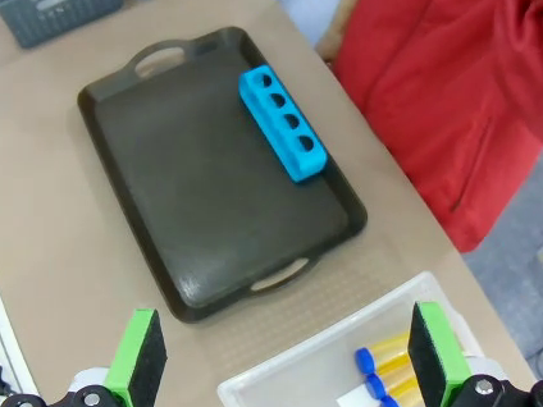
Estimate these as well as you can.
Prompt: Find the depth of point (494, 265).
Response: 1.586 metres

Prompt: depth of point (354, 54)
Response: 0.674 metres

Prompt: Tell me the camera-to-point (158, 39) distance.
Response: 0.729 metres

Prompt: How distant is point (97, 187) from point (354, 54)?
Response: 0.427 metres

